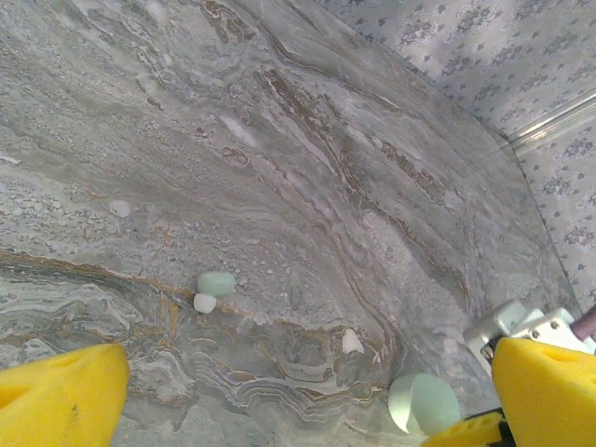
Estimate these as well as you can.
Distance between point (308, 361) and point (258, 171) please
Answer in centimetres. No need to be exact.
~14cm.
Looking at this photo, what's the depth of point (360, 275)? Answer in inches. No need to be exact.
~12in.
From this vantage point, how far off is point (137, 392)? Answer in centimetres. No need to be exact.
~17cm.
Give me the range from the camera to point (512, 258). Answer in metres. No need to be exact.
~0.53m.
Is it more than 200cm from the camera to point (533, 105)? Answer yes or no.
No.
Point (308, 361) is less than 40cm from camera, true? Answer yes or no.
Yes.
